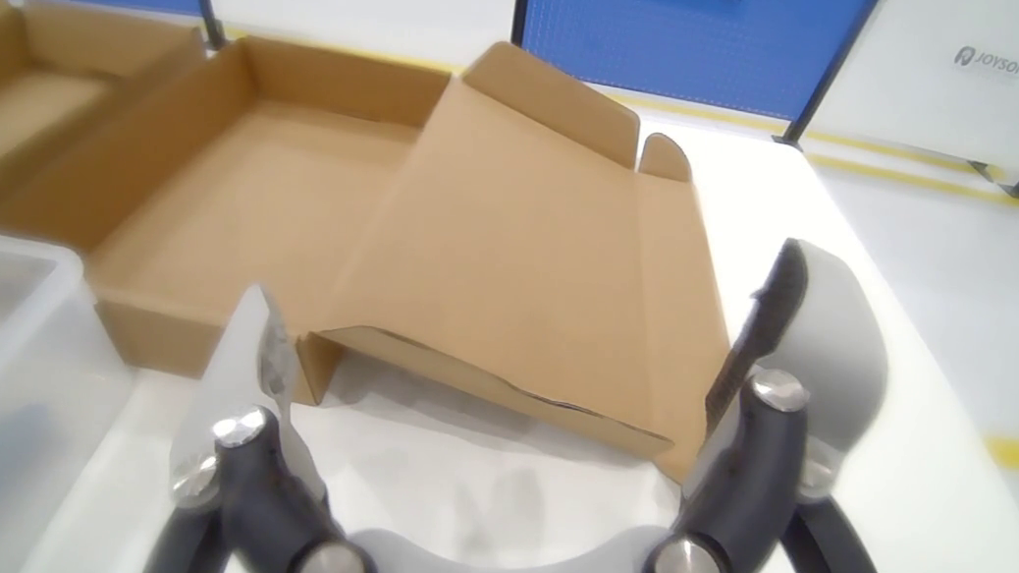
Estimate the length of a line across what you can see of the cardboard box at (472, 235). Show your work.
True size ~ 48.8 cm
Edge pixels: (69, 152), (715, 286)
Size in the image = sqrt((715 - 69)**2 + (286 - 152)**2) = 660 px
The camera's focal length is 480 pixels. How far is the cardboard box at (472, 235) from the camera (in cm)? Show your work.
Depth = focal length * true size / size in the image = 480 * 48.8 / 660 = 35.5 cm
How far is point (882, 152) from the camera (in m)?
2.66
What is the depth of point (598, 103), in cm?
46.8
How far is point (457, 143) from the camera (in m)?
0.39
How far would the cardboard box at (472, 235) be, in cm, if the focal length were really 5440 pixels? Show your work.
Depth = focal length * true size / size in the image = 5440 * 48.8 / 660 = 402.2 cm
